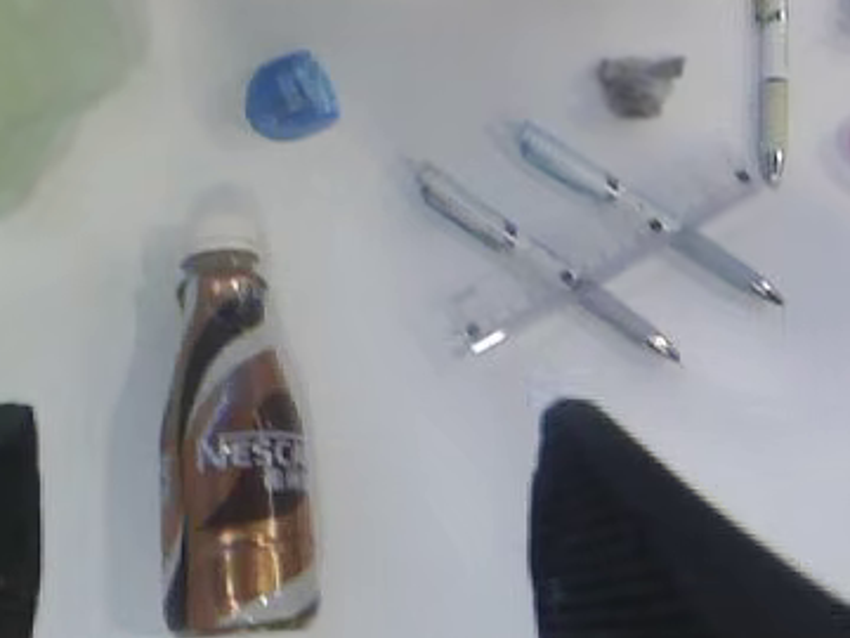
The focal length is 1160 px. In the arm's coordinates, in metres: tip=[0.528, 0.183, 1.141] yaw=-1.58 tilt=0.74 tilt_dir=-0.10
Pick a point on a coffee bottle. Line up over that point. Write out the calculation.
Coffee bottle: at (234, 487)
Where the gripper would land: (200, 584)
Gap right in the image ≈ 0.011 m
Gap up in the image ≈ 0.033 m
Image right, in the arm's axes = (cos(yaw), sin(yaw)) = (cos(-1.58), sin(-1.58)) = (-0.009, -1.000)
Image up, in the arm's axes = (-sin(yaw), cos(yaw)) = (1.000, -0.009)
Move = gap right · image right + gap up · image up = 0.011 · (-0.009, -1.000) + 0.033 · (1.000, -0.009) = (0.033, -0.011) m
New position = tip + move = (0.528, 0.183) + (0.033, -0.011) = (0.561, 0.172) m
Distance to move = √(0.033² + (-0.011)²) = 0.035 m
Lined up already (within 0.02 m)? 0.035 ≥ 0.02, so no
